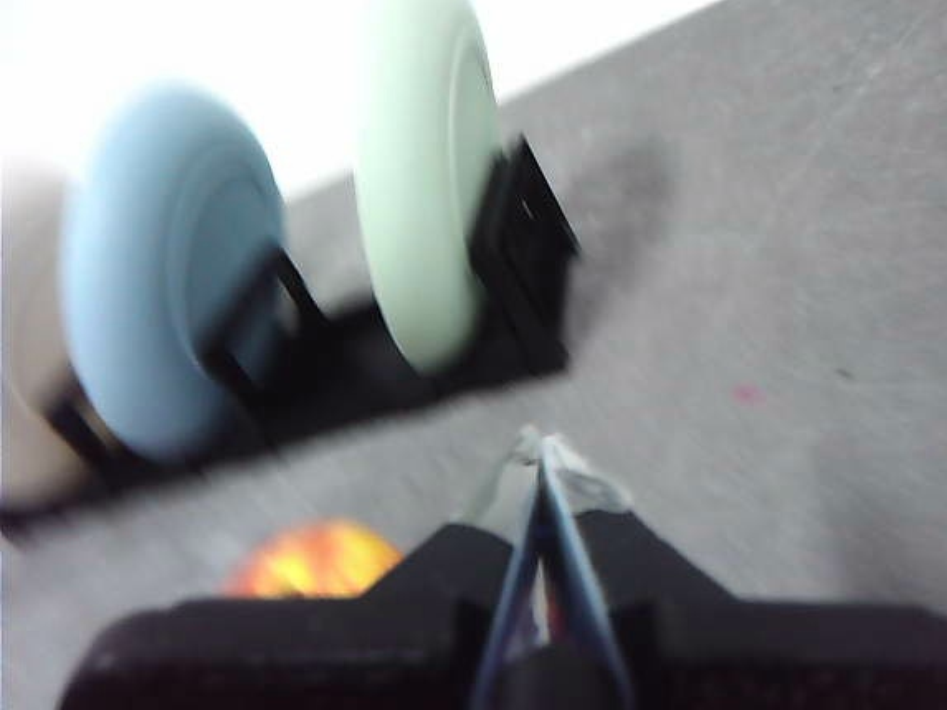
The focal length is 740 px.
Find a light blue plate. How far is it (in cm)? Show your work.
Pixel: (174, 213)
Endpoints: (114, 430), (212, 99)
Size in the image = √((212 - 114)² + (430 - 99)²) = 345 px
True size ≈ 17.8 cm
Distance = focal length · true size / size in the image = 740 · 17.8 / 345 = 38.2 cm
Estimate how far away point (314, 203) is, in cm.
76.9
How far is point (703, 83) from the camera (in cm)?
56.5
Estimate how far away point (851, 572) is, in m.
0.225
